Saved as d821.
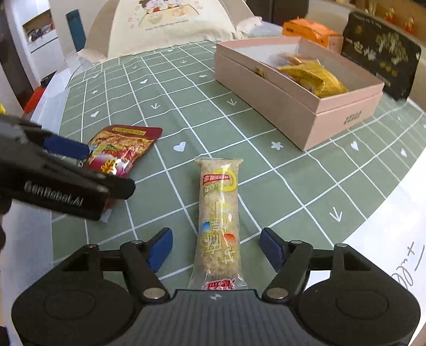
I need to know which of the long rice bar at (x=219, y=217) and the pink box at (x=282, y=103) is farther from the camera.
the pink box
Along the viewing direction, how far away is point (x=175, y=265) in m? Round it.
0.15 m
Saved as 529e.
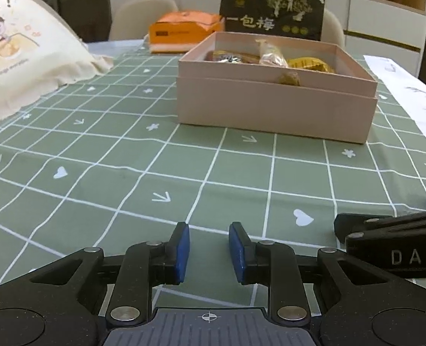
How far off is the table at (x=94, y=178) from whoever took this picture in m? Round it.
0.22 m
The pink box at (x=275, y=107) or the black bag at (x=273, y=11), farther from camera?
the black bag
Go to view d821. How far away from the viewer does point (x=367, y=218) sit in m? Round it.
0.16 m
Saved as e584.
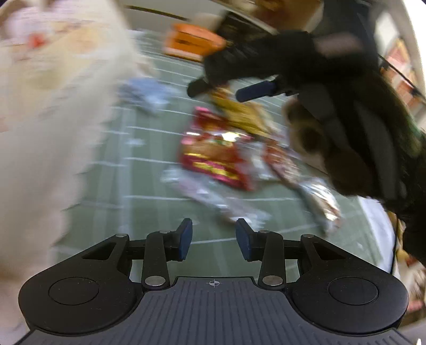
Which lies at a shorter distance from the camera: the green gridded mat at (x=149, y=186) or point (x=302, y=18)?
the green gridded mat at (x=149, y=186)
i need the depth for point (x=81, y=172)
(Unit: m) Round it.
0.17 m
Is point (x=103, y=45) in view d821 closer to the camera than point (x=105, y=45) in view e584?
no
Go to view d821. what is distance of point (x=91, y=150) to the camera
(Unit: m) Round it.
0.21 m
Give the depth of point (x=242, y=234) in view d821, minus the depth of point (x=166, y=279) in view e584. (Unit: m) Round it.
0.10 m
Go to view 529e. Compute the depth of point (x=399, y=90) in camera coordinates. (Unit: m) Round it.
0.42 m
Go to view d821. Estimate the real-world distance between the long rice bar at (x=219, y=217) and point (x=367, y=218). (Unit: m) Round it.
0.15 m
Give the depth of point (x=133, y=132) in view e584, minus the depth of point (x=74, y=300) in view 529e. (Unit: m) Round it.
0.17 m
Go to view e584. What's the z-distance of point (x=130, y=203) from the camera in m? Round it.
0.18 m
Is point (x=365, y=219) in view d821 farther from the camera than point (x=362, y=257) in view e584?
no
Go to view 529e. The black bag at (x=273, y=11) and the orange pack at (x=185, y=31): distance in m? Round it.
0.20 m
